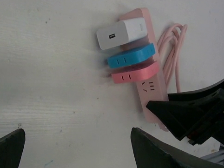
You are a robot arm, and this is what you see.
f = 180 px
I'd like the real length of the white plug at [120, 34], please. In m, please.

Estimated 0.076m.

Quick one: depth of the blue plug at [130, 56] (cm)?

26.3cm, roughly.

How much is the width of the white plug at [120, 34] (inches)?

Something like 1.3in.

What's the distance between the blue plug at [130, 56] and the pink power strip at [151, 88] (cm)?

8.3cm

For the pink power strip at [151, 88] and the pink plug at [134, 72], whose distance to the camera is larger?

The pink power strip is more distant.

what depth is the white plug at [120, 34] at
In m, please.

About 0.256m from the camera.

